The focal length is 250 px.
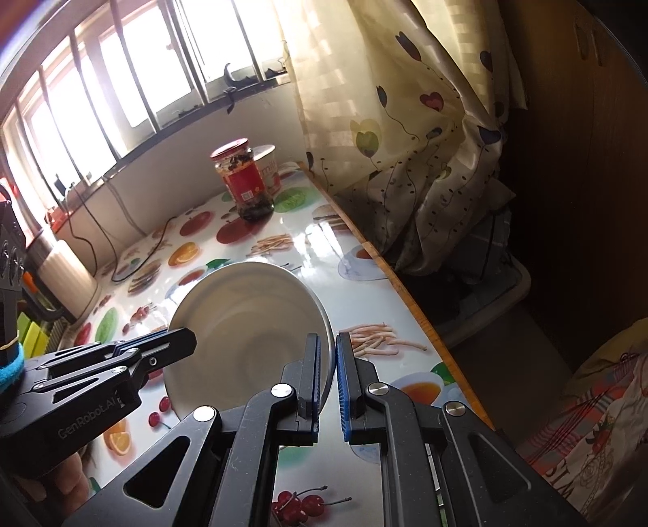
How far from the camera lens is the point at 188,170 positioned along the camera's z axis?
0.520 metres

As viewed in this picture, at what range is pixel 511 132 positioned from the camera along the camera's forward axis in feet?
1.648

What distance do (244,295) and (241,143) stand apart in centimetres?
27.9

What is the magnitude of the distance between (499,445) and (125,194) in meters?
0.778

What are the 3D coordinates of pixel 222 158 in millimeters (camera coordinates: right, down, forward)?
(-153, -177, 323)

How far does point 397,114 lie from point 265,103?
31.0 cm

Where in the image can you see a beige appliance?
(69, 280)

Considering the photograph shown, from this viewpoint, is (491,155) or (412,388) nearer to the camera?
(412,388)

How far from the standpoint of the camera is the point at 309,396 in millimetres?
75

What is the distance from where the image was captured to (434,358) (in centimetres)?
18.1

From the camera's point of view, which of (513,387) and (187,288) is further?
(513,387)

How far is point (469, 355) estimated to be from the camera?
0.775 meters

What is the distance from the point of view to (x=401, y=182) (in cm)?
43.4

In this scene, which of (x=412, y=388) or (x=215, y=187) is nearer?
(x=412, y=388)

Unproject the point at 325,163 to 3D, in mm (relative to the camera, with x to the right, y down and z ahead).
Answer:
(4, -239, 492)

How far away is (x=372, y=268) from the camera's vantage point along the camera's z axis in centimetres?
26.3

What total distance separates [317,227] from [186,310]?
229 millimetres

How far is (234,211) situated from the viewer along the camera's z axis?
0.468m
